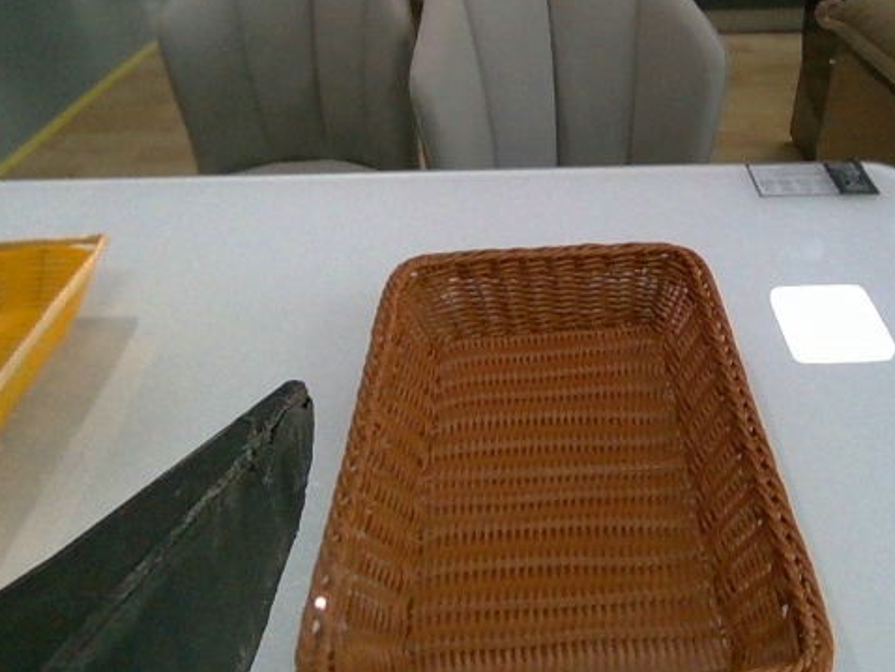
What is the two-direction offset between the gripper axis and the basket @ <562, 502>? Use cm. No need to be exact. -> Shift 1 centimetre left and 30 centimetres down.
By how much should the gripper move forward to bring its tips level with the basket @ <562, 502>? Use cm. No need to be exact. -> Still 24 centimetres.
